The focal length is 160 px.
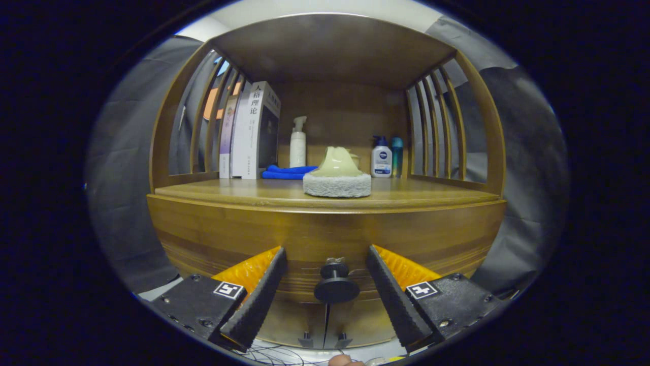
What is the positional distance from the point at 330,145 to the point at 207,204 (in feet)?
1.30

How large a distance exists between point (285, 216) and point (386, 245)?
95 mm

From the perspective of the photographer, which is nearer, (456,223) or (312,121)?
(456,223)

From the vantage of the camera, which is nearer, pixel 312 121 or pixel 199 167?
pixel 199 167

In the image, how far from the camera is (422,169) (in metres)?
0.40

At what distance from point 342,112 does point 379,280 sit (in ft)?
1.61

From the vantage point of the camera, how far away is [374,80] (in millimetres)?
396

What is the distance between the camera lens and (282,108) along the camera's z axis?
0.44 m

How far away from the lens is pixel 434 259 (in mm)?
141

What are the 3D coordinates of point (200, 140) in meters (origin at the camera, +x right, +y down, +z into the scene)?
(-0.271, -0.109, 0.249)

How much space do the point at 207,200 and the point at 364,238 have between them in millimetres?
159

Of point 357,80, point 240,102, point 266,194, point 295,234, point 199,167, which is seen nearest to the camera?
point 295,234

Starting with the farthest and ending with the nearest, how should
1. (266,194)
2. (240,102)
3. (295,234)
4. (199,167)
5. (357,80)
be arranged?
(357,80), (240,102), (199,167), (266,194), (295,234)

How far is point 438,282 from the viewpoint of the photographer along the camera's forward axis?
60mm

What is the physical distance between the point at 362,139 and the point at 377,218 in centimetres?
39.3

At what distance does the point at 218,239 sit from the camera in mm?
129

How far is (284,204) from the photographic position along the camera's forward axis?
0.14 meters

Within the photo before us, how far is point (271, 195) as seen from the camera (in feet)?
0.49

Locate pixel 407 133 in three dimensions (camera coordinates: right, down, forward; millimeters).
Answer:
(254, -195, 464)

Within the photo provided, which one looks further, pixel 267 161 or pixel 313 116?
pixel 313 116

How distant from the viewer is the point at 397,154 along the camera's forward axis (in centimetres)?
46.0

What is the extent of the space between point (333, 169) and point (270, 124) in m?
0.31

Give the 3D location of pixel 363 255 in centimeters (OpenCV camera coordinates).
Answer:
(3.1, 7.4, 13.6)
